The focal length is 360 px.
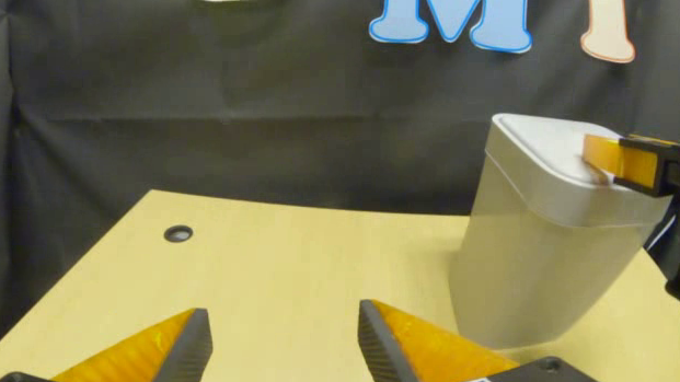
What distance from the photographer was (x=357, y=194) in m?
0.791

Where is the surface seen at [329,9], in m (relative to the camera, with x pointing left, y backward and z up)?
(0.008, -0.605, 0.403)

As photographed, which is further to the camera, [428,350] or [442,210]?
[442,210]

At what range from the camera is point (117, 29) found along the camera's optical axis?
0.588 meters

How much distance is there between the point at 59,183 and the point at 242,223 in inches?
23.43

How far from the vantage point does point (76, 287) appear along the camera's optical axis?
1.526 feet

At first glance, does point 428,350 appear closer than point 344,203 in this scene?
Yes

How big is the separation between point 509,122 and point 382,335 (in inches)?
15.62

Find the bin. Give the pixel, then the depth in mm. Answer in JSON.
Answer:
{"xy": [543, 242], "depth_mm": 317}

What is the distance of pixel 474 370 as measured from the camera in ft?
0.310

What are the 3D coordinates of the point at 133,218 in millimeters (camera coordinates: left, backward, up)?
(460, -690, -81)

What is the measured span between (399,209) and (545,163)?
1.662 feet

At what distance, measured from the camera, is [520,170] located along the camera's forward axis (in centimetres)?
35.1

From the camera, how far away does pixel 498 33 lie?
2.044 feet

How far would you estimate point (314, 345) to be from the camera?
0.459 m

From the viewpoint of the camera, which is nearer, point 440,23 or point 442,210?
point 440,23

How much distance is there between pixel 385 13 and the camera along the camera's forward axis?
0.611m

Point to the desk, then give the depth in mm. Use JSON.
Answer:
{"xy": [275, 280], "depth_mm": 577}

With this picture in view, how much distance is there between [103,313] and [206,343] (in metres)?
0.460
